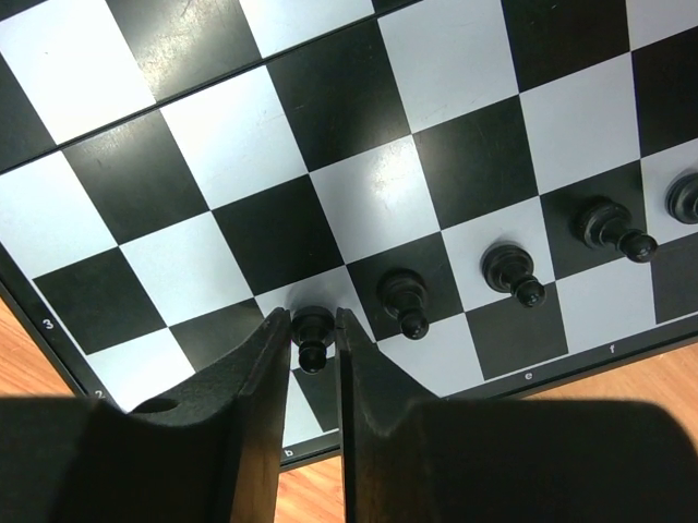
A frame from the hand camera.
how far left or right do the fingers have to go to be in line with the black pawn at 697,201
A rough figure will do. right by 5 inches
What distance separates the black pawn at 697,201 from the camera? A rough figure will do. approximately 5 inches
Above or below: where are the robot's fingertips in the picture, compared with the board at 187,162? below
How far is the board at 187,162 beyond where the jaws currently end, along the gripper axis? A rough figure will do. approximately 1 inch
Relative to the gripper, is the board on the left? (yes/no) yes
